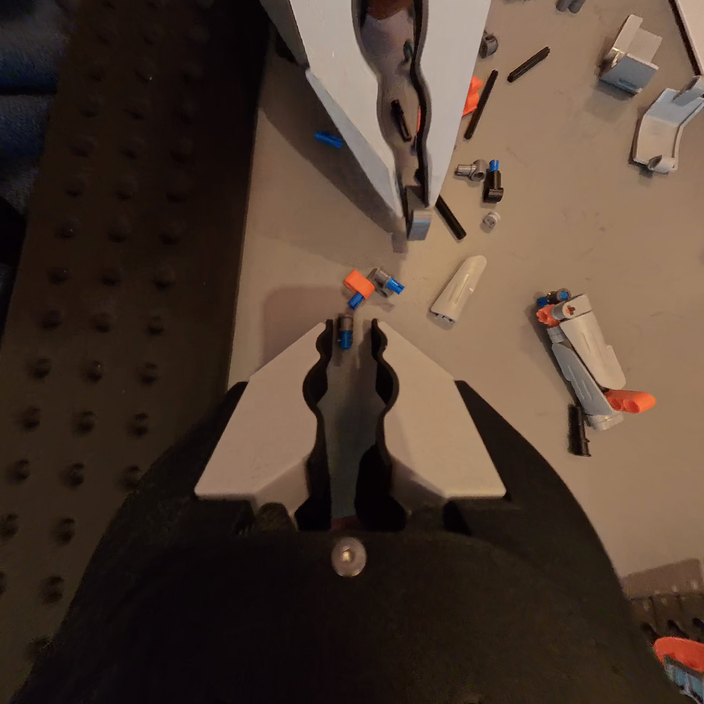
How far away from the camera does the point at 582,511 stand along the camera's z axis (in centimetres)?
6.0

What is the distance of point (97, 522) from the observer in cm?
12.1

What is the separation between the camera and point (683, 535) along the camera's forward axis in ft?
0.474

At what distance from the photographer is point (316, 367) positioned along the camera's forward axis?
0.100 m

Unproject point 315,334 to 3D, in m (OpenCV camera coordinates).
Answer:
(-0.014, -0.007, 0.118)

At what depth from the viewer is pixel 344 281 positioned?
0.153 m

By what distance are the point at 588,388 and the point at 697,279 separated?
99mm

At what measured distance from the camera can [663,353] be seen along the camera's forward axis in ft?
0.517

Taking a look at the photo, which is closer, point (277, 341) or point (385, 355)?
point (385, 355)

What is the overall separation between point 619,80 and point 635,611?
28.2cm

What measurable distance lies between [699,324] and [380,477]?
0.190 metres

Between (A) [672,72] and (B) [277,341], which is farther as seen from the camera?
(A) [672,72]

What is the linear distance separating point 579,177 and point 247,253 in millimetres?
195

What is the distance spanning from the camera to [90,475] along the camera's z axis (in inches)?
4.87

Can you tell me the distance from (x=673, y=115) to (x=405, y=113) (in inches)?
6.07

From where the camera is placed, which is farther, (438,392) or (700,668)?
(700,668)

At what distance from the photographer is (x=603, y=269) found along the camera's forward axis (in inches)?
6.45

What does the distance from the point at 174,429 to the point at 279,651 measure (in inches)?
4.36

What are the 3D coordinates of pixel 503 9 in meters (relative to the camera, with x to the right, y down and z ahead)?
(0.096, -0.217, 0.187)

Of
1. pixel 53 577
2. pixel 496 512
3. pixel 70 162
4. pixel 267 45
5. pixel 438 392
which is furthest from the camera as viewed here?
pixel 267 45

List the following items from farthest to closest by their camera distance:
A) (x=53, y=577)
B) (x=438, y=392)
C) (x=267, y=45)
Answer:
(x=267, y=45)
(x=53, y=577)
(x=438, y=392)

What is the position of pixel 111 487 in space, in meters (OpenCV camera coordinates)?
(-0.100, 0.056, 0.123)

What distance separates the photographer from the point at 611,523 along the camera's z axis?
5.70 inches
